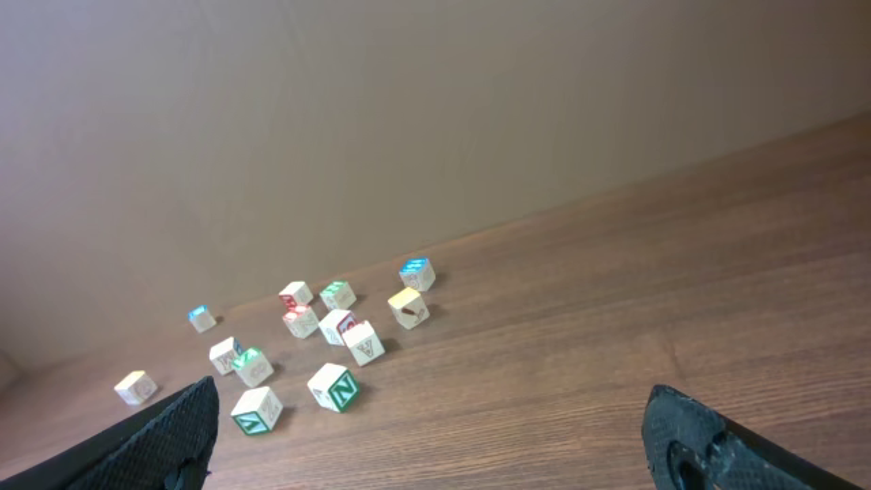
To tap the numbered cube at (334, 387) on the edge farthest from the gripper, which edge should the gripper aim for, left or right as seen by the camera?
Answer: left
If the image gets a direction arrow showing which way the gripper must move to reach the numbered cube at (334, 387), does it point right or left?
Answer: left
